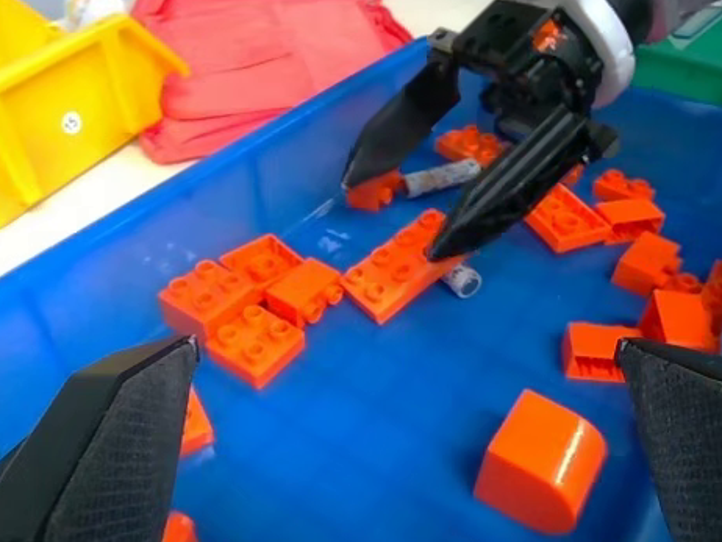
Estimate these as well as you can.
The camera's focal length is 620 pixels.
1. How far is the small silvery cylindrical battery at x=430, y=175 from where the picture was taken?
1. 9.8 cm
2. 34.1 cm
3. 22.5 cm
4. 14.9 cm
2
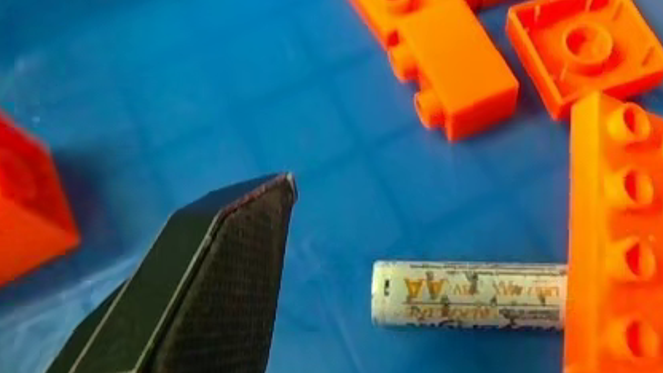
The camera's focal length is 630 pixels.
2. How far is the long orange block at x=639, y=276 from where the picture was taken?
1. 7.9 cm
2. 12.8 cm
2
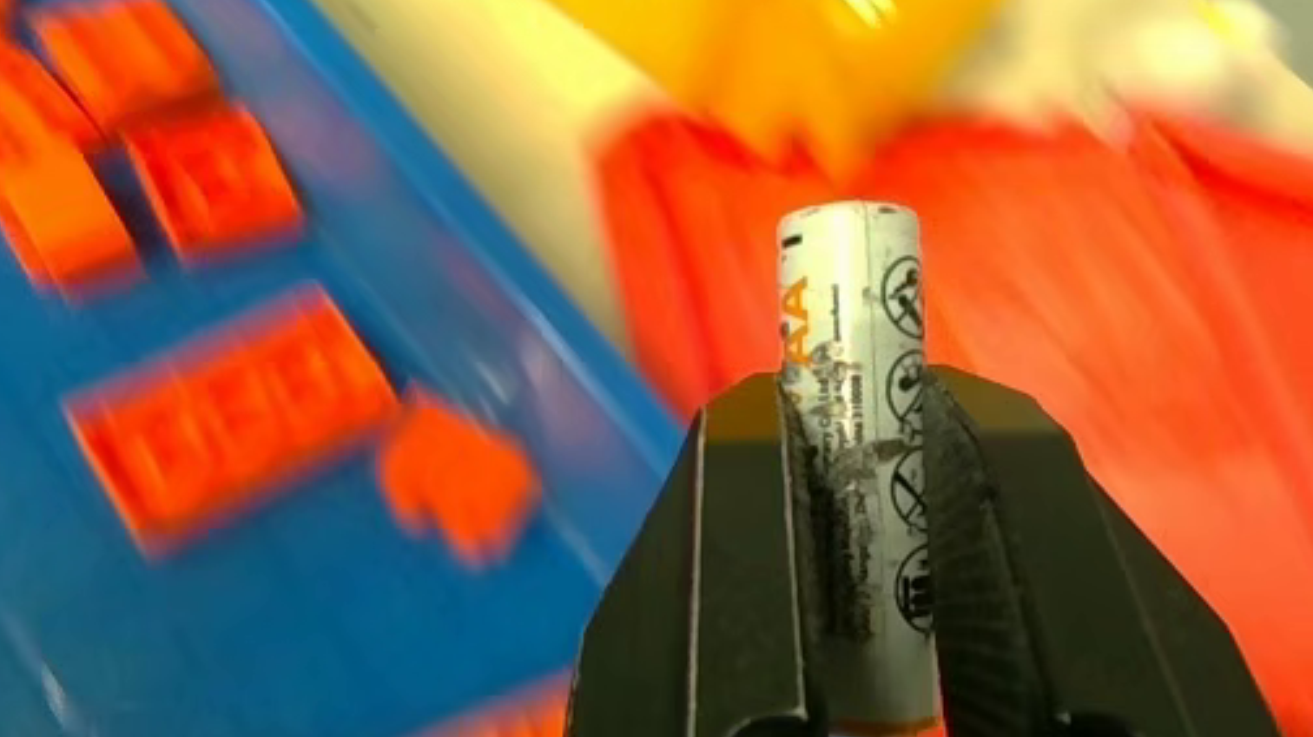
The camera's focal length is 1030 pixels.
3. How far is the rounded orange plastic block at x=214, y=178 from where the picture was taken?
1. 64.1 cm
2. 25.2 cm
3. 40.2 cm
2
